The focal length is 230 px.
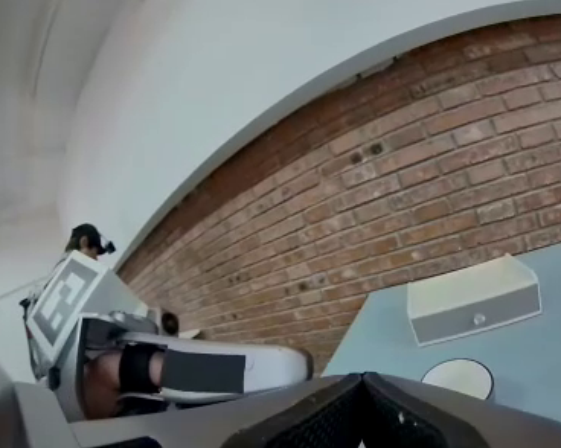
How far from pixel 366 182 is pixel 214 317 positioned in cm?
111.8

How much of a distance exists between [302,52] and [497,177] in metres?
0.65

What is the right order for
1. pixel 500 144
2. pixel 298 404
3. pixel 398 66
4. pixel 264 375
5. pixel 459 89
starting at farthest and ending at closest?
pixel 398 66 → pixel 459 89 → pixel 500 144 → pixel 264 375 → pixel 298 404

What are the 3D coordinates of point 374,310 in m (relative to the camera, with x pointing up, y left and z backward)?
(-0.240, -0.252, -0.572)

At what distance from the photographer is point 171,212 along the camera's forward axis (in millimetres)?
1335

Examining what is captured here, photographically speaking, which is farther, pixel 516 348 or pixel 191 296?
pixel 191 296

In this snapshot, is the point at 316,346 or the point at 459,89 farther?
the point at 316,346

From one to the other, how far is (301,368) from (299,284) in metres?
0.80

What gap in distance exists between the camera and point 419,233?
596mm

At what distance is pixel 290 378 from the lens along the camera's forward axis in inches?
4.11

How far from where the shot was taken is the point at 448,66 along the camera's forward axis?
0.48 meters

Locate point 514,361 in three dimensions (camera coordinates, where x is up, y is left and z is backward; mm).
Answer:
(-188, -309, -169)

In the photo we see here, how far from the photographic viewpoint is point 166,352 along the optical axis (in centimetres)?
10.7

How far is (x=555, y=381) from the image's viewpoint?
0.10m

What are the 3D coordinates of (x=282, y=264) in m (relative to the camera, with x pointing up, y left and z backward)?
(-0.159, -0.006, -0.924)

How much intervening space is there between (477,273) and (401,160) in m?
0.40

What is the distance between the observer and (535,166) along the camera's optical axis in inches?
14.53

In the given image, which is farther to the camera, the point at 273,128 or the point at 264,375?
the point at 273,128

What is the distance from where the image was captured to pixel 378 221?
67.0cm

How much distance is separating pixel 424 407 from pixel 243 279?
1074 millimetres

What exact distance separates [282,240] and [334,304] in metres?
0.32

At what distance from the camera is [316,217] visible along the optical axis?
2.627ft

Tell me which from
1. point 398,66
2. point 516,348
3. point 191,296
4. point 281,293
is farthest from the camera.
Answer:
point 191,296
